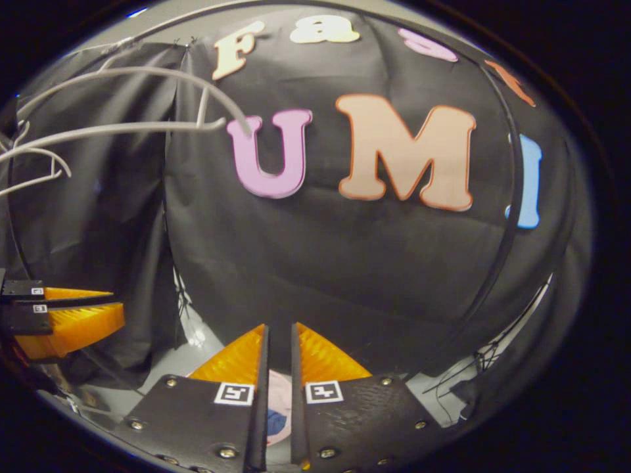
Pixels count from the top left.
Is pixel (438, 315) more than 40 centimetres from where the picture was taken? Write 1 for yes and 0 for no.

1

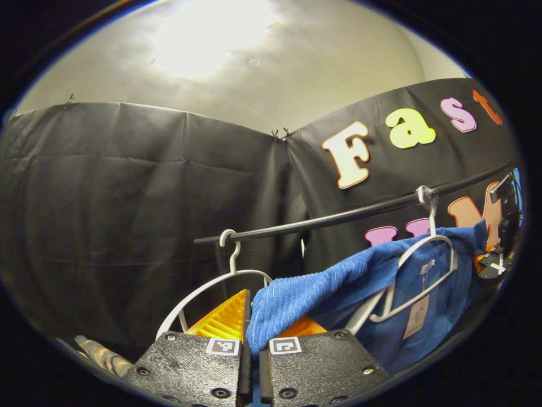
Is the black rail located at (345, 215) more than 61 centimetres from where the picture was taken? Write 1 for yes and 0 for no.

0

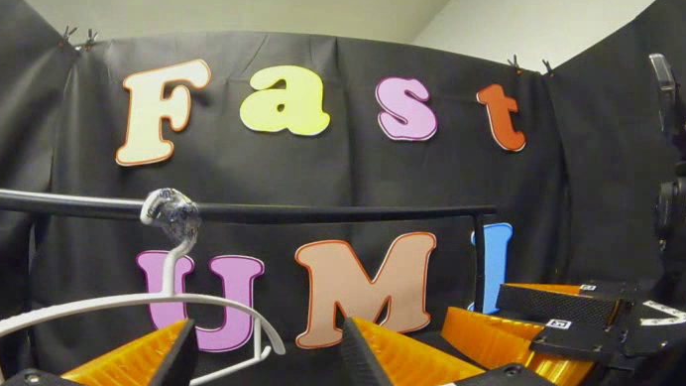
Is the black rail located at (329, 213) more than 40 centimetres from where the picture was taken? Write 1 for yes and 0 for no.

0

